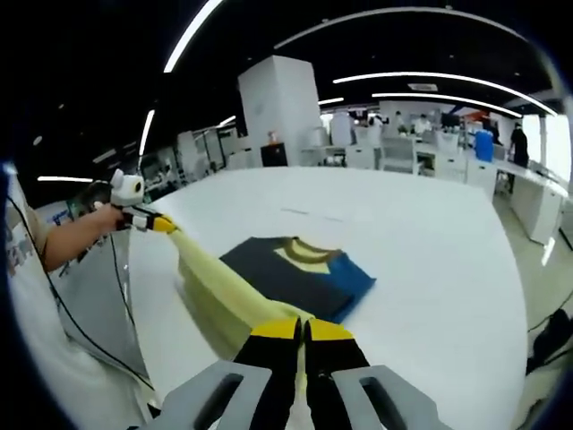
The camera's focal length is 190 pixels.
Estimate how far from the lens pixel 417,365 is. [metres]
0.15

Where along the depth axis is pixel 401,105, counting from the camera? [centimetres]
434

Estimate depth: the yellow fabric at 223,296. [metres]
0.17

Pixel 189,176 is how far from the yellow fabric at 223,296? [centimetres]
564

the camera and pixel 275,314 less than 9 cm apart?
no

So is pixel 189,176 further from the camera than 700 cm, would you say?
no

